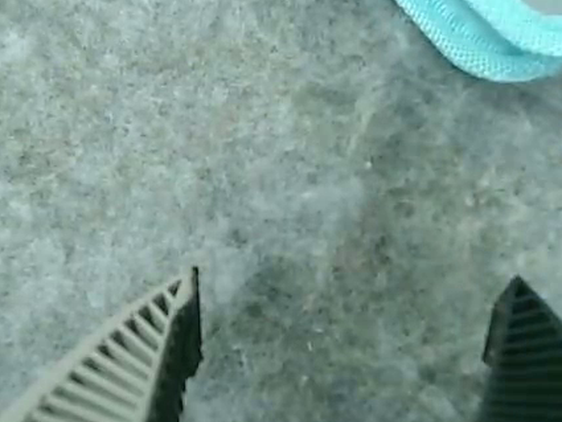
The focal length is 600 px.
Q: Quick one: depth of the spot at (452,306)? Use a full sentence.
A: The distance from the camera to the spot at (452,306) is 15.3cm.
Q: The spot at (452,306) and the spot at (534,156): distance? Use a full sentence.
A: The straight-line distance between the spot at (452,306) and the spot at (534,156) is 4.8cm.
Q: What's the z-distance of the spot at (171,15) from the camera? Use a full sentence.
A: Looking through the camera, the spot at (171,15) is about 17.1cm away.
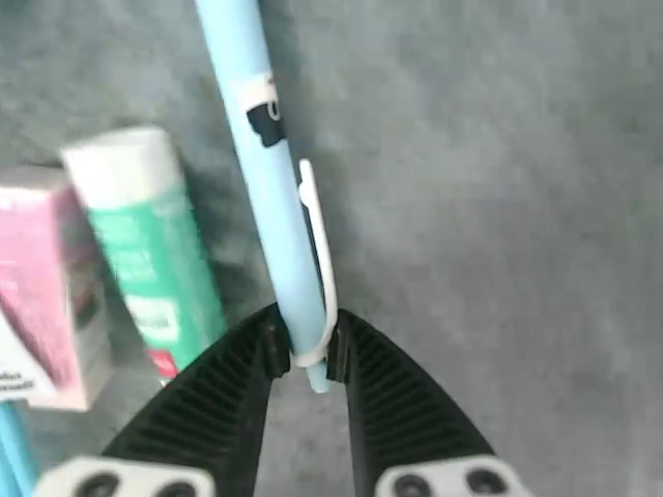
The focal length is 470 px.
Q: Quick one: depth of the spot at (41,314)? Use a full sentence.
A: The distance from the camera to the spot at (41,314) is 10.5cm.
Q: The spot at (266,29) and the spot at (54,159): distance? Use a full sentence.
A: The straight-line distance between the spot at (266,29) and the spot at (54,159) is 5.6cm.
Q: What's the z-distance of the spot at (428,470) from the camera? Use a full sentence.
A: Looking through the camera, the spot at (428,470) is about 7.6cm away.
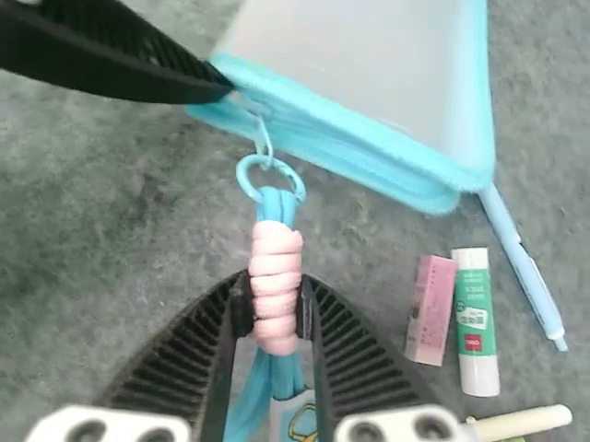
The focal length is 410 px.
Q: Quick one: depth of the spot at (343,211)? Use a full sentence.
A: The distance from the camera to the spot at (343,211) is 24.0cm.
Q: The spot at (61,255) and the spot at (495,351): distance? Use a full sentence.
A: The straight-line distance between the spot at (61,255) and the spot at (495,351) is 23.4cm.
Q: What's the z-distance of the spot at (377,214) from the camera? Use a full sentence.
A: Looking through the camera, the spot at (377,214) is about 24.4cm away.
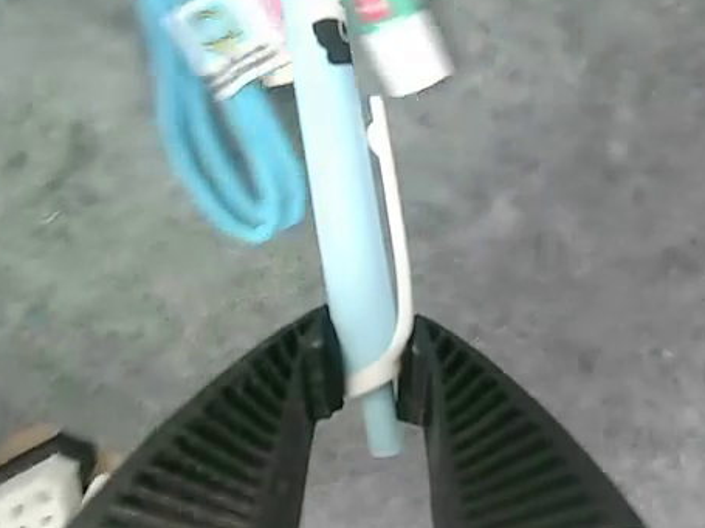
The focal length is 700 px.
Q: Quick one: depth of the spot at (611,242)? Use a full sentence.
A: The distance from the camera to the spot at (611,242) is 25.2cm.
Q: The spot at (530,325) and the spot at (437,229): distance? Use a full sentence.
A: The straight-line distance between the spot at (530,325) and the spot at (437,229) is 5.3cm.
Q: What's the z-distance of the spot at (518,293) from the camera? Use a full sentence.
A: Looking through the camera, the spot at (518,293) is about 25.8cm away.
